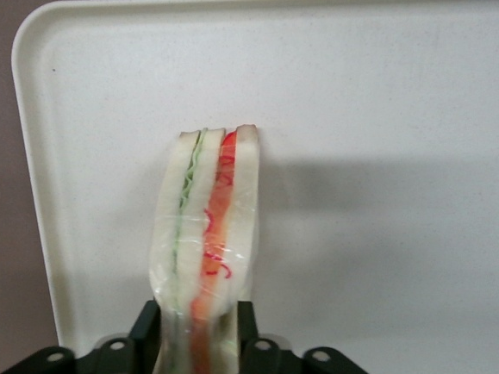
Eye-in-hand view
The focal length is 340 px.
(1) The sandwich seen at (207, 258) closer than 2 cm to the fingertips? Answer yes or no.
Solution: no
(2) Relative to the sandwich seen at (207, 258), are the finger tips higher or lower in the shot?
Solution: lower
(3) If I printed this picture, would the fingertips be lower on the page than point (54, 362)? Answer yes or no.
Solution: no
